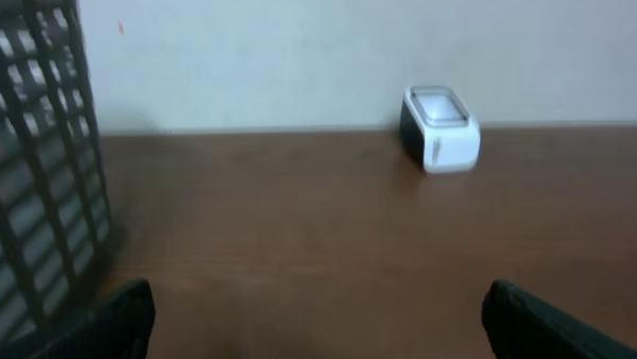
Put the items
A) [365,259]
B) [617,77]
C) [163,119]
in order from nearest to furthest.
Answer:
[365,259] < [163,119] < [617,77]

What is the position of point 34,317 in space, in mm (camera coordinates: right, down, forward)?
(-181, 88, 219)

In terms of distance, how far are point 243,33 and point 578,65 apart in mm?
602

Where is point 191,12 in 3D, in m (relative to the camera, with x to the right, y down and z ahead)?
(-0.187, -0.246, 0.504)

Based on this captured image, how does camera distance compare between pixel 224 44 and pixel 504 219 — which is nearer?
pixel 504 219

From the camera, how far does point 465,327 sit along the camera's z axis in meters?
0.287

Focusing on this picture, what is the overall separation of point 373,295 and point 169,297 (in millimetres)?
182

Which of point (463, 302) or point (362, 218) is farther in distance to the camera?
point (362, 218)

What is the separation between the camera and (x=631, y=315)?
302 mm

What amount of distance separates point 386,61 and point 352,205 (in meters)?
0.283

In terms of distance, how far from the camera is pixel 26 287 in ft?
0.682

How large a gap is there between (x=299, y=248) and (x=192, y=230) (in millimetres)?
122

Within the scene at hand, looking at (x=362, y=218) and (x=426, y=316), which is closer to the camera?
(x=426, y=316)

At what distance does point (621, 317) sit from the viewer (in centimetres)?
29.9

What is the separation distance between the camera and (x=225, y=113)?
0.590 metres

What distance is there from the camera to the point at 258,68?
21.99 inches

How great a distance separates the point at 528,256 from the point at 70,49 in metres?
0.446

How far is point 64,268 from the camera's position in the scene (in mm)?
246

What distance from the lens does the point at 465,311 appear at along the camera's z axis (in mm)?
302

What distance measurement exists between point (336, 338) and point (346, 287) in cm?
5.2

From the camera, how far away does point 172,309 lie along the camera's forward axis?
0.966ft

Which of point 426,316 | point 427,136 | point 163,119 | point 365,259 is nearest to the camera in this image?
point 426,316

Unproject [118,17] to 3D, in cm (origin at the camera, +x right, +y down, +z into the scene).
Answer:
(-29.1, -23.6, 49.7)
